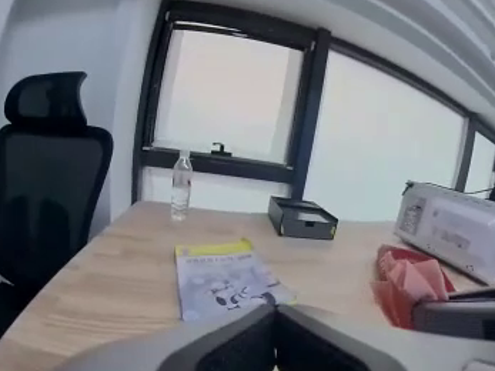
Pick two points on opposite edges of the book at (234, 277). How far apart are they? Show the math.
Physical size ≈ 18.2 cm
Opposite edges: (177, 284), (270, 273)
Size in the image = √((270 - 177)² + (284 - 273)²) = 94 px
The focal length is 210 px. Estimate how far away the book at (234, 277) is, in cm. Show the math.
Distance from the camera = focal length × physical size / size in the image = 210 × 18.2 / 94 = 40.7 cm
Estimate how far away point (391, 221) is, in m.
1.13
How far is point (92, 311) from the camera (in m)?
0.25
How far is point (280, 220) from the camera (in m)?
0.70
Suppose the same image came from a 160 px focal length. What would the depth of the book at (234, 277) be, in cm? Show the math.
Distance from the camera = focal length × physical size / size in the image = 160 × 18.2 / 94 = 31.0 cm
